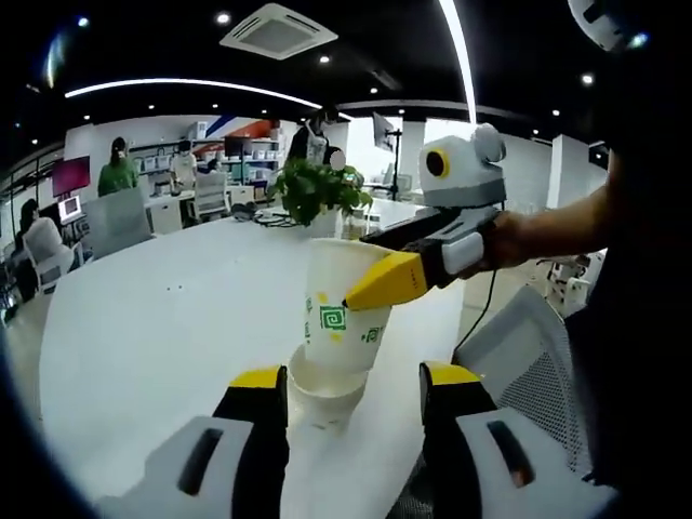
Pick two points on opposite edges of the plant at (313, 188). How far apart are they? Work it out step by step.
Physical span ≈ 30.9 cm
Endpoints: (282, 197), (362, 176)
Apparent span = sqrt((362 - 282)^2 + (197 - 176)^2) = 83 px
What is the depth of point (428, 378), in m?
0.088
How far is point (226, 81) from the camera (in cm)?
250.5
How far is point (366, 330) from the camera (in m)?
0.137
